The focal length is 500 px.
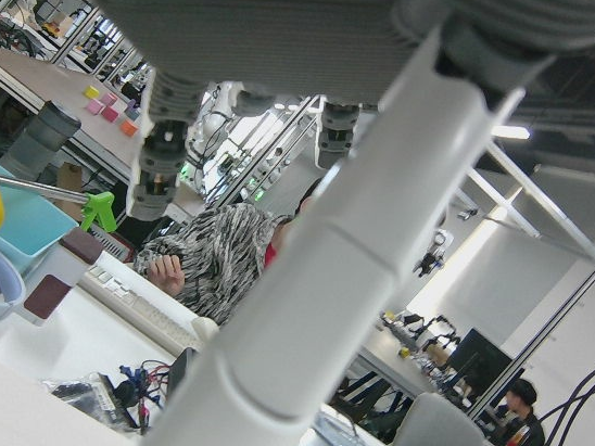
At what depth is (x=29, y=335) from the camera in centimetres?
67.3

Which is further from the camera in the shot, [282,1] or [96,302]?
[96,302]

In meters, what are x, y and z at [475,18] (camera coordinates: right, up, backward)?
(0.022, 0.025, -0.061)

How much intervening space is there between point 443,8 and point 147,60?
53 millimetres

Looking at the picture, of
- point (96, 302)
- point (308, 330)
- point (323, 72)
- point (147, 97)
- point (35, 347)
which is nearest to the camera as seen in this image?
point (308, 330)

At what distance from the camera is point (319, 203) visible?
67mm

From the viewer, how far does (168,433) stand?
0.061 meters

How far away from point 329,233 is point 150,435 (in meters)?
0.034

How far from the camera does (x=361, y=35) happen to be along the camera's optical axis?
0.078 m

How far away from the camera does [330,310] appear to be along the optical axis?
62mm

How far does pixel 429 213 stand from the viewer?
0.065 metres

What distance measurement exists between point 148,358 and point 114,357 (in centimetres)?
7.8

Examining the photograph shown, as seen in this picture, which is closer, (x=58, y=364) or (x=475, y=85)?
(x=475, y=85)

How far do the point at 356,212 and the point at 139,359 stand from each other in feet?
2.770

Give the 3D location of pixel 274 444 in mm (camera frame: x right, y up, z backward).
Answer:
(-3, -27, -60)

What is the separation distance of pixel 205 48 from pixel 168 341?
912mm

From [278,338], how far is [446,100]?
0.037 m

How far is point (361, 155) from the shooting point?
2.65 inches

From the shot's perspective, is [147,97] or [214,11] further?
[147,97]

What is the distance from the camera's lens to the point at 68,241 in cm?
71.7

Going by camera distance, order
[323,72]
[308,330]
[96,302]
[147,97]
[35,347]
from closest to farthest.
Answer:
1. [308,330]
2. [323,72]
3. [147,97]
4. [35,347]
5. [96,302]

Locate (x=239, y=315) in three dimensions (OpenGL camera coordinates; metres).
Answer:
(-0.007, -0.012, -0.064)

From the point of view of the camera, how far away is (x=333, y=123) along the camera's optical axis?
0.613 feet
